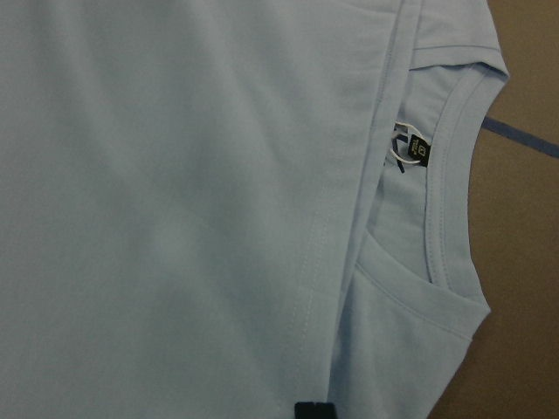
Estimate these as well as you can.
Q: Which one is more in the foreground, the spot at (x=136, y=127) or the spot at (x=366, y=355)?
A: spot at (x=366, y=355)
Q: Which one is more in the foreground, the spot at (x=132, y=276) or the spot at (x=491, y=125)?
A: spot at (x=132, y=276)
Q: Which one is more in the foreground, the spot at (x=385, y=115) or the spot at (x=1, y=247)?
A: spot at (x=1, y=247)
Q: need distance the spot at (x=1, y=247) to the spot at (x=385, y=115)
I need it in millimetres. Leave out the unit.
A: 223
